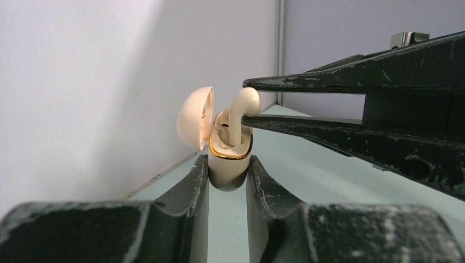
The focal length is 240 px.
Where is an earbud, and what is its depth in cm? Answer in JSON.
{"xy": [246, 104], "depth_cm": 11.5}
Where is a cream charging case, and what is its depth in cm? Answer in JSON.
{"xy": [199, 132], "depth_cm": 11.8}
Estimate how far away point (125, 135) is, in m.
0.542
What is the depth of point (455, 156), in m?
0.078
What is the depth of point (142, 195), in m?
0.580
